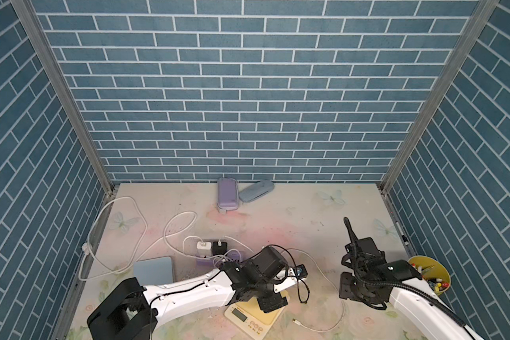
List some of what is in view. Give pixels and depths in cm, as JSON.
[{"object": "black charger adapter", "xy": [217, 250], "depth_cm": 95.0}, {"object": "coiled white usb cable", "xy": [202, 242], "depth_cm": 92.3}, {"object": "grey blue case", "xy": [260, 189], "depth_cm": 119.8}, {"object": "power strip white cord", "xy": [139, 253], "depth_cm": 101.7}, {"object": "purple case", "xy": [228, 195], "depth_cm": 117.6}]
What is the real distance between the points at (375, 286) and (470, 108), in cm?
63.6
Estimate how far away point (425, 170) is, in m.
1.022
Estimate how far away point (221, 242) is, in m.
0.941
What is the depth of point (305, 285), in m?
0.683
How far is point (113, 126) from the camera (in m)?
1.044
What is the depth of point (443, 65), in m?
0.893
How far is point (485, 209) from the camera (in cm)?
78.0
